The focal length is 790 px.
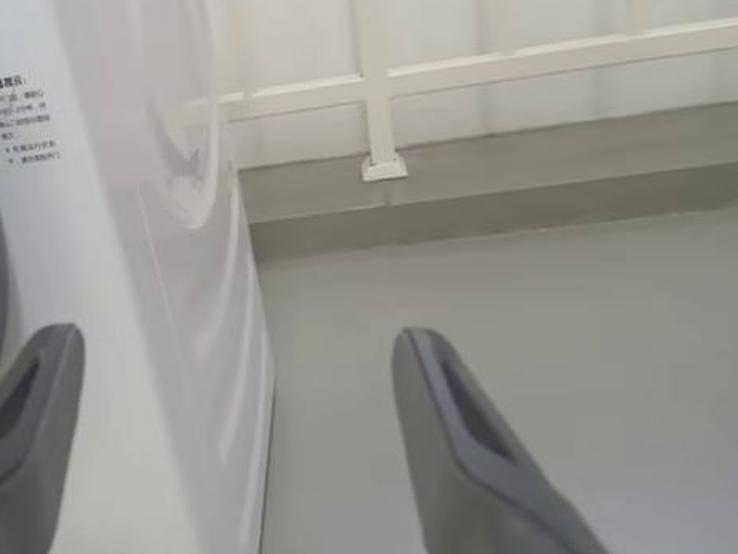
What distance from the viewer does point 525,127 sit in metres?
1.528

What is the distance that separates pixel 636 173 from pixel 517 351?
16.89 inches

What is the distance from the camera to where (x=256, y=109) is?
136.0 cm

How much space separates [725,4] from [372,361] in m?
0.850

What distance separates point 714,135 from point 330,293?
2.243 feet

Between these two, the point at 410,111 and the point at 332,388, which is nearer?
the point at 332,388

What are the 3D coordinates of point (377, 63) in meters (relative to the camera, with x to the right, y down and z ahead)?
(0.006, -0.354, 1.337)

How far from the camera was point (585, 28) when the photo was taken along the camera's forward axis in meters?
1.397

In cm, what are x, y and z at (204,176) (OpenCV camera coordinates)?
(-14.2, -8.6, 66.1)

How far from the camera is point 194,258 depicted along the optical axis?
59.6cm

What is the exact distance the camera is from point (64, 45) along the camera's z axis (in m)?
0.376

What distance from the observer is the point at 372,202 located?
4.362 ft

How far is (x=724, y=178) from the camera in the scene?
4.310 feet

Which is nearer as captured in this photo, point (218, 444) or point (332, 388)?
point (218, 444)

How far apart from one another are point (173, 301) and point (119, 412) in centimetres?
8.6

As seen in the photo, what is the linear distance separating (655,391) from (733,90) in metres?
0.792

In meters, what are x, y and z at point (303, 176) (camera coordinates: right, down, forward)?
(-0.124, -0.181, 1.435)

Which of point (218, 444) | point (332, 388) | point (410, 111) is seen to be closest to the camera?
point (218, 444)

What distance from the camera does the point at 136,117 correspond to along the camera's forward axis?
482mm

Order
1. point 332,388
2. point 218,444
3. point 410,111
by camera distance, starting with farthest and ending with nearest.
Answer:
1. point 410,111
2. point 332,388
3. point 218,444

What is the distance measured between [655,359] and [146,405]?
704 mm

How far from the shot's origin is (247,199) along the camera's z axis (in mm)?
1376
